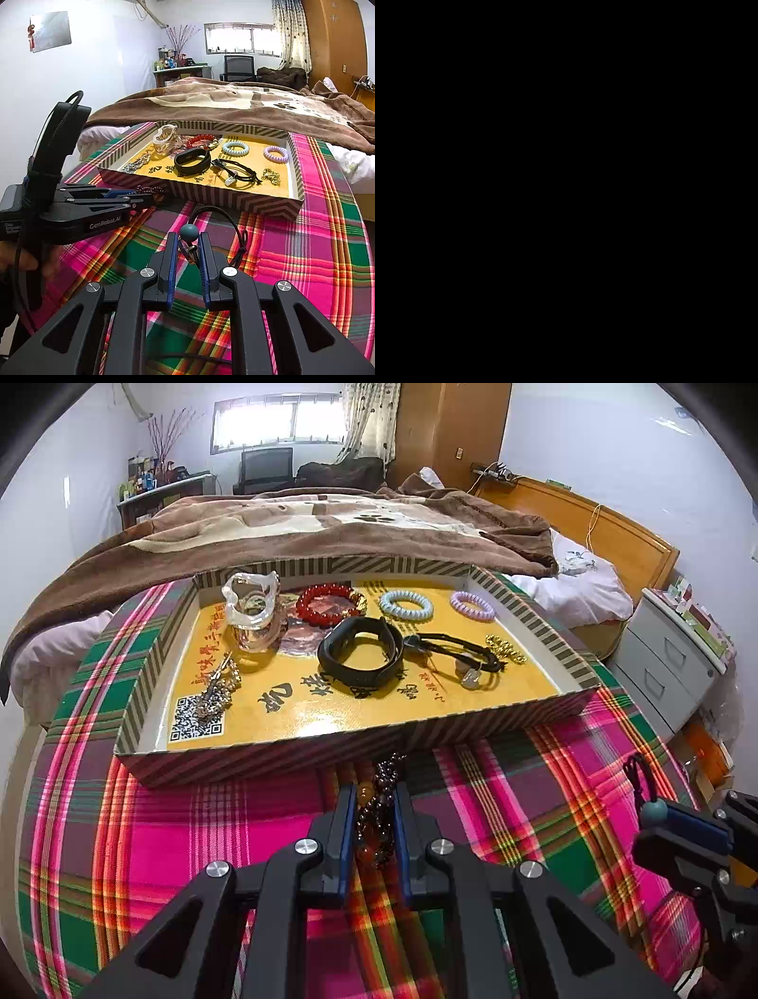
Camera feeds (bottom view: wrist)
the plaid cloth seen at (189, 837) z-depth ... 11 centimetres.
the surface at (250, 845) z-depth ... 12 centimetres.
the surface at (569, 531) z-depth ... 106 centimetres.
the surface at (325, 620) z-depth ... 23 centimetres.
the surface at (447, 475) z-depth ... 143 centimetres.
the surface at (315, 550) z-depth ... 51 centimetres.
